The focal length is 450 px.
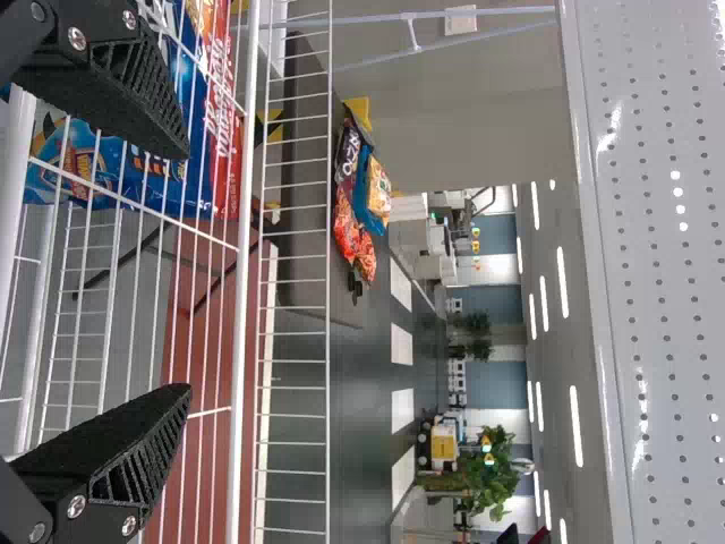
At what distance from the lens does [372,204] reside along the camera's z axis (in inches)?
58.79

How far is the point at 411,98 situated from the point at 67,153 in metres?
1.45

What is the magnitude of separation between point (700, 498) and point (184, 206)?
512 millimetres

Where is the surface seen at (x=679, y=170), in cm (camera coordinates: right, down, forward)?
(27.1, -8.6, 38.5)

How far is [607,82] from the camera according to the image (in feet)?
1.36

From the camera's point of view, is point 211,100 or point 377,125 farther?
point 377,125

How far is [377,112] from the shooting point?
1703 millimetres

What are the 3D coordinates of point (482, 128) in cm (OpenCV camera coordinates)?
(45.4, -56.0, 176.7)

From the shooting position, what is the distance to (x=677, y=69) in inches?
15.86

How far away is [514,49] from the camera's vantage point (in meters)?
1.57

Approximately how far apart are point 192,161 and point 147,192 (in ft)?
0.17

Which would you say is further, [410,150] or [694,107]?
[410,150]

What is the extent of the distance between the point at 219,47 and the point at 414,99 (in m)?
1.30

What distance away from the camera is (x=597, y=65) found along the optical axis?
421mm

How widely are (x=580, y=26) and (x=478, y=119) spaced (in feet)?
4.40

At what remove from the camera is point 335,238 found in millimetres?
1356

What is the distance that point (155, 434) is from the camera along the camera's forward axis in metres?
0.13

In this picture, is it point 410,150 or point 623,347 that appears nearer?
point 623,347

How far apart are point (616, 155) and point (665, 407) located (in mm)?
218

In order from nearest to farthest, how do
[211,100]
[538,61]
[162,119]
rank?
[162,119] → [211,100] → [538,61]

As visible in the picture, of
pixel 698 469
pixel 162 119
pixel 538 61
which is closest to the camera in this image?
pixel 162 119

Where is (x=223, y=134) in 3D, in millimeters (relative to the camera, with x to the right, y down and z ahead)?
(-154, -145, 477)

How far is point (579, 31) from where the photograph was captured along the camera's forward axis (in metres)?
0.43
